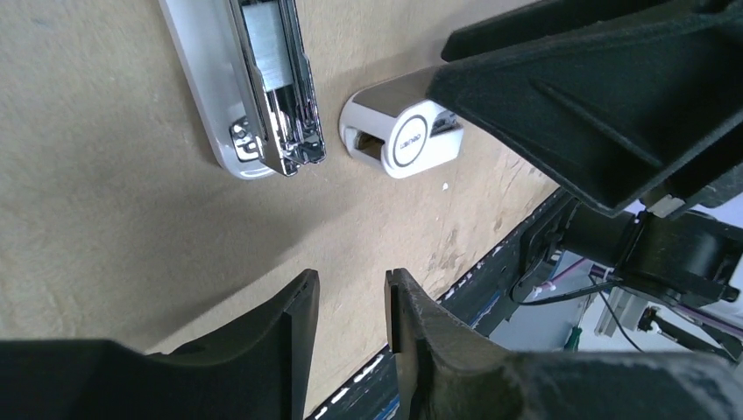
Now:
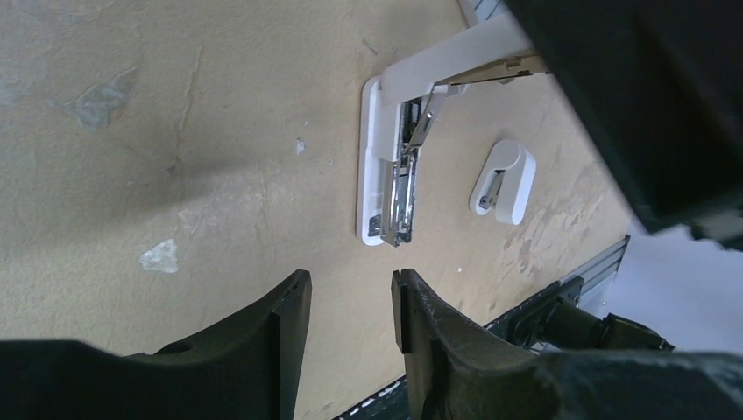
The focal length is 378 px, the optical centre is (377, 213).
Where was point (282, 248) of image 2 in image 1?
[15, 228]
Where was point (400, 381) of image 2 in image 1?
[387, 350]
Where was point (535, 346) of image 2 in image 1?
[553, 256]
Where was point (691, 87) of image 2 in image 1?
moved
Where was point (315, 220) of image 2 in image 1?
[89, 149]
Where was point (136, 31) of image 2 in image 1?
out of view
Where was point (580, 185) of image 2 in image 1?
hidden
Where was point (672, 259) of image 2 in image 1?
hidden
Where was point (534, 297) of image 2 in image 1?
[549, 199]
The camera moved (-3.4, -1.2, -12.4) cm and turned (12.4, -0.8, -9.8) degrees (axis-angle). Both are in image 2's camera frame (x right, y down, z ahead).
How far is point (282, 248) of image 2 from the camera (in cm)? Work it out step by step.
In image 1: (15, 228)
Lens distortion: small
With the camera's turn undone = (15, 228) rotated by (-12.4, 0.8, 9.8) degrees = (16, 248)
Shift in x = 16 − 282 = -266 px
Pixels from centre = 16 − 377 = -361 px
Depth = (focal length × move right − pixels from centre × move ahead) ÷ shift = (378 × (-3.4) − (-361) × (-12.4)) ÷ (-266) = (-1285.2 − 4476.4) ÷ (-266) = -5761.6 ÷ (-266) = 21.7 cm
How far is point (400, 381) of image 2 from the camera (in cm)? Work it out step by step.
In image 1: (387, 350)
Lens distortion: small
With the camera's turn undone = (387, 350) rotated by (-12.4, 0.8, 9.8) degrees = (360, 452)
Shift in y = 452 − 381 = 71 px
Pixels from centre = 452 − 213 = 239 px
Depth = (focal length × move down − pixels from centre × move ahead) ÷ shift = (378 × (-1.2) − 239 × (-12.4)) ÷ 71 = (-453.6 − (-2963.6)) ÷ 71 = 2510 ÷ 71 = 35.4 cm
